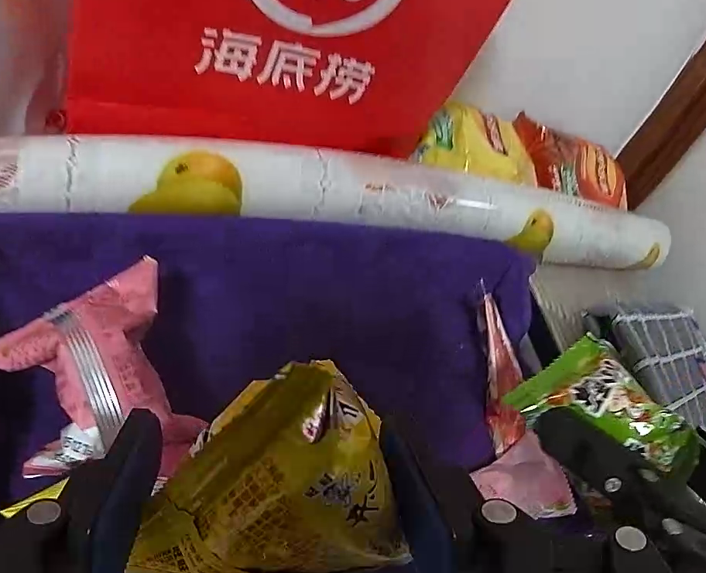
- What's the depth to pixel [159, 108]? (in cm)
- 22.9 cm
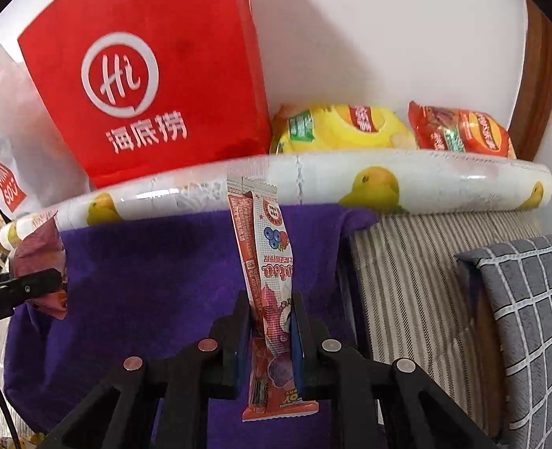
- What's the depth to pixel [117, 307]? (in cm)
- 17.8 cm
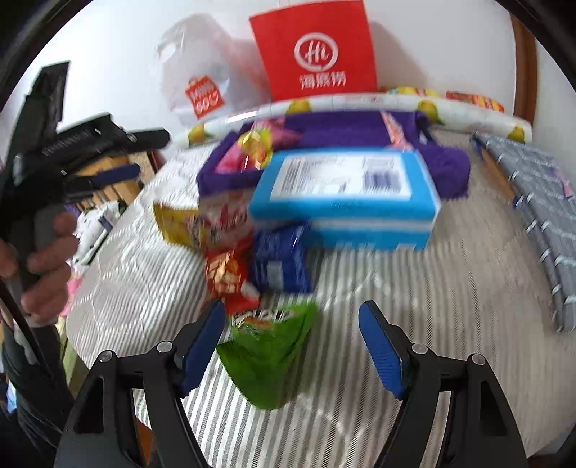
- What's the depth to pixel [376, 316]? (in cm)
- 9.2 cm
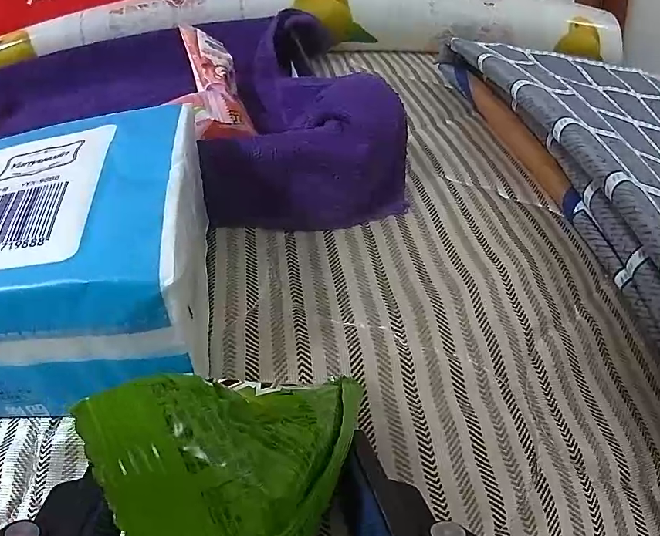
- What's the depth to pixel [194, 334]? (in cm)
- 11.3 cm
